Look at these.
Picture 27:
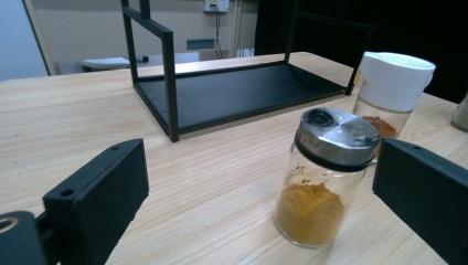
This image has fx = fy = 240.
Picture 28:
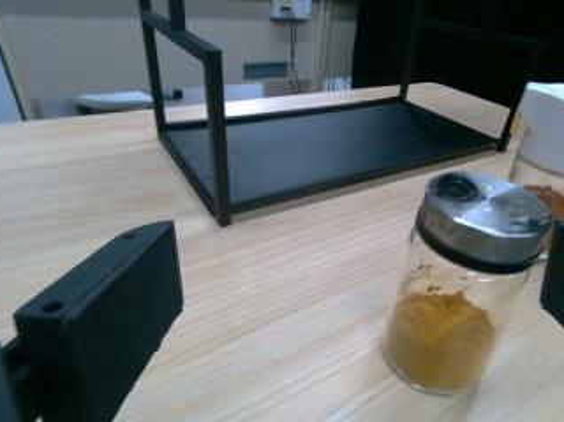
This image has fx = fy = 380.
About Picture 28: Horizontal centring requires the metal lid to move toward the left.
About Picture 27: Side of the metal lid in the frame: right.
